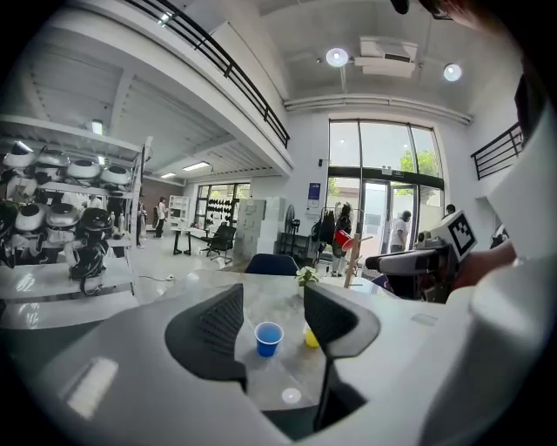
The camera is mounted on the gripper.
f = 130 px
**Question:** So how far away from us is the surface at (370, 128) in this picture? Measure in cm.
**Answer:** Depth: 308.2 centimeters.

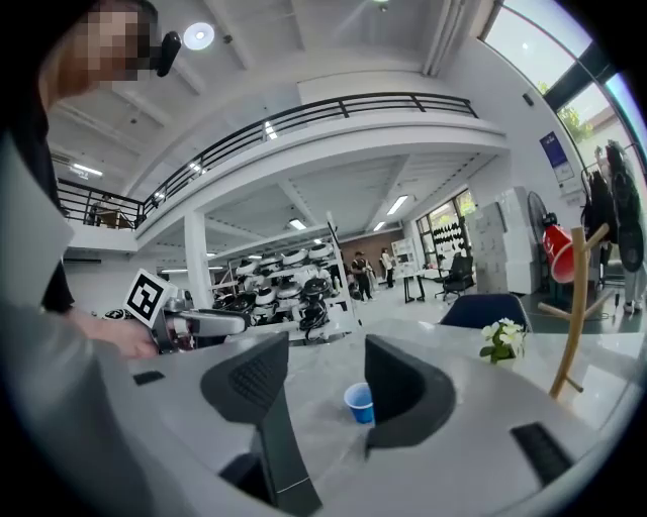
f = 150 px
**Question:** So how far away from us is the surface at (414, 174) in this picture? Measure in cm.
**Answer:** Depth: 272.2 centimeters.

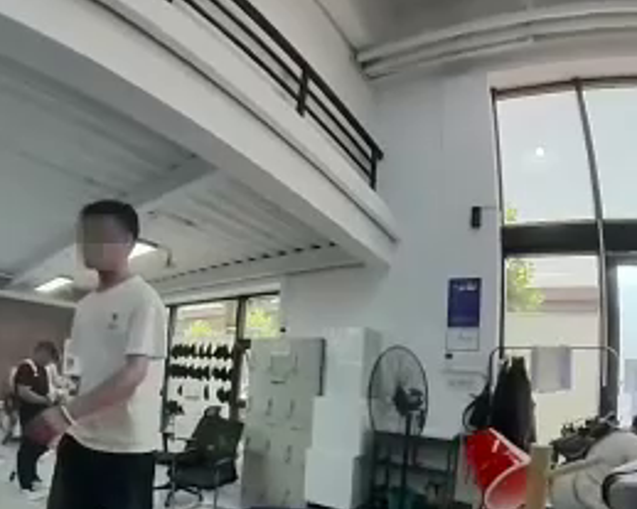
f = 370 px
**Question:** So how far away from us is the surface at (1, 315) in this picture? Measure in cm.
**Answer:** Depth: 438.7 centimeters.

